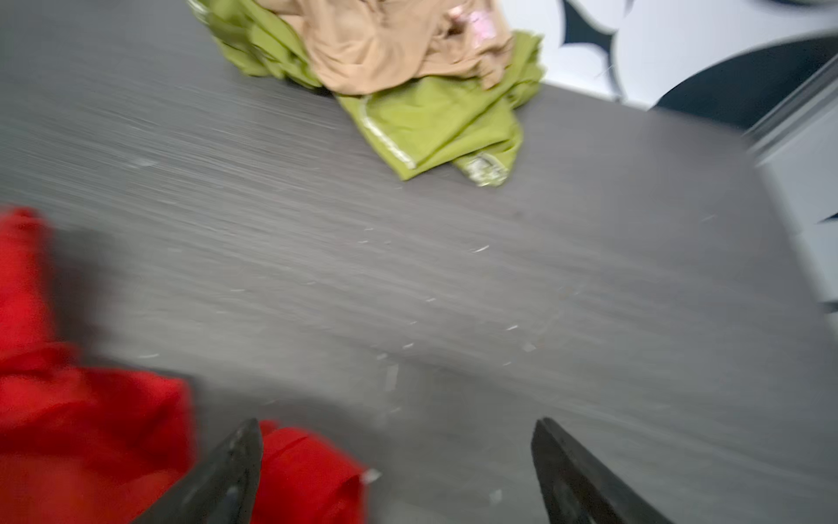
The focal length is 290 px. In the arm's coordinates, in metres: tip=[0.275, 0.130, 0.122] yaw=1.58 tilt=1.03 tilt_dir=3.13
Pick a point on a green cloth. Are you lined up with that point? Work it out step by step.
Green cloth: at (429, 122)
Going straight down, the gripper lands at: (393, 447)
Offset right in the image ~ 0.032 m
Offset up in the image ~ 0.249 m
Image right, in the arm's axes = (cos(yaw), sin(yaw)) = (cos(1.58), sin(1.58)) = (-0.009, 1.000)
Image up, in the arm's axes = (-sin(yaw), cos(yaw)) = (-1.000, -0.009)
Move = offset right * image right + offset up * image up = 0.032 * (-0.009, 1.000) + 0.249 * (-1.000, -0.009) = (-0.249, 0.030) m
Target = tip + move = (0.275, 0.130) + (-0.249, 0.030) = (0.026, 0.160) m
Distance to move = sqrt((-0.249)**2 + 0.030**2) = 0.251 m
Lined up (within 0.02 m)? 0.251 >= 0.02, so no
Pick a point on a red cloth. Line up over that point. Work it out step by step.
Red cloth: at (97, 430)
Going straight down, the gripper lands at: (393, 447)
Offset right in the image ~ -0.165 m
Offset up in the image ~ 0.008 m
Image right, in the arm's axes = (cos(yaw), sin(yaw)) = (cos(1.58), sin(1.58)) = (-0.009, 1.000)
Image up, in the arm's axes = (-sin(yaw), cos(yaw)) = (-1.000, -0.009)
Move = offset right * image right + offset up * image up = -0.165 * (-0.009, 1.000) + 0.008 * (-1.000, -0.009) = (-0.007, -0.165) m
Target = tip + move = (0.275, 0.130) + (-0.007, -0.165) = (0.268, -0.035) m
Distance to move = sqrt((-0.007)**2 + (-0.165)**2) = 0.165 m
Lined up already (within 0.02 m)? 0.165 >= 0.02, so no
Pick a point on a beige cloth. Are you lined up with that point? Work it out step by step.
Beige cloth: at (376, 44)
Going straight down, the gripper lands at: (393, 447)
Offset right in the image ~ -0.019 m
Offset up in the image ~ 0.305 m
Image right, in the arm's axes = (cos(yaw), sin(yaw)) = (cos(1.58), sin(1.58)) = (-0.009, 1.000)
Image up, in the arm's axes = (-sin(yaw), cos(yaw)) = (-1.000, -0.009)
Move = offset right * image right + offset up * image up = -0.019 * (-0.009, 1.000) + 0.305 * (-1.000, -0.009) = (-0.305, -0.022) m
Target = tip + move = (0.275, 0.130) + (-0.305, -0.022) = (-0.030, 0.108) m
Distance to move = sqrt((-0.305)**2 + (-0.022)**2) = 0.306 m
Lined up (within 0.02 m)? 0.306 >= 0.02, so no
